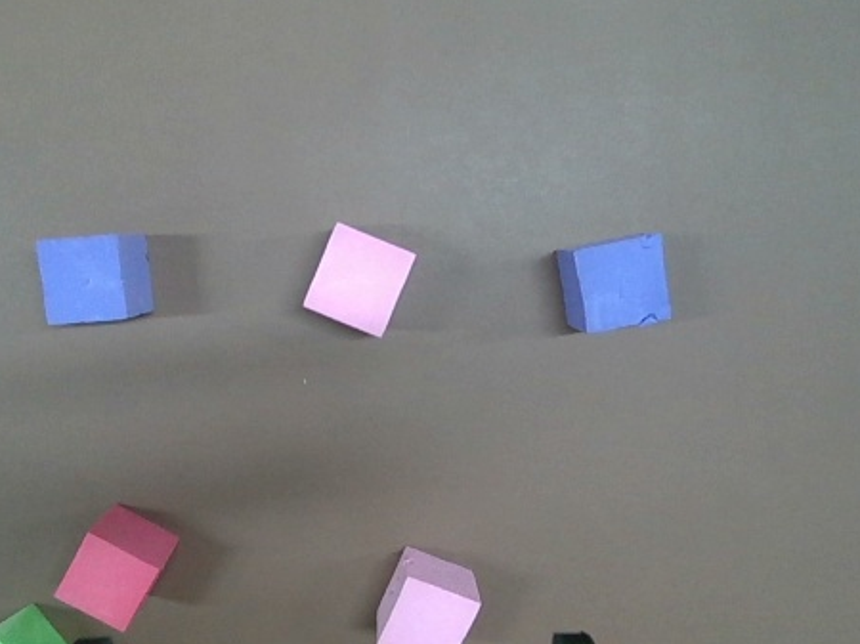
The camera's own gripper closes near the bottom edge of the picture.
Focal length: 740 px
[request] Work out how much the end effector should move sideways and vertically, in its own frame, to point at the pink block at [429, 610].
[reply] right 0.047 m / down 0.159 m
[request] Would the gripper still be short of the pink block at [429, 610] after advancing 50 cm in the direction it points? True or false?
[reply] false
